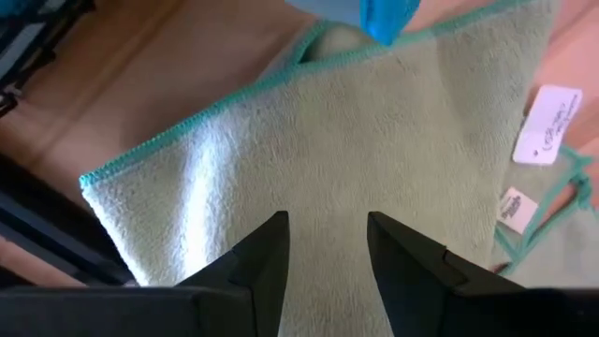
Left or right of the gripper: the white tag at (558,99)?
right

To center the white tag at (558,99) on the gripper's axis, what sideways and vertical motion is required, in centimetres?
right: 15.0 cm, up: 3.4 cm

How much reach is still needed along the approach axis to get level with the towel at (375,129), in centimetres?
5.3 cm

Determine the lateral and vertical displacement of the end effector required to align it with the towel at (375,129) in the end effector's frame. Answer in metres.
right: 0.027 m, up: 0.023 m

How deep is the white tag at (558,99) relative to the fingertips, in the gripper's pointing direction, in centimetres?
9.6 cm

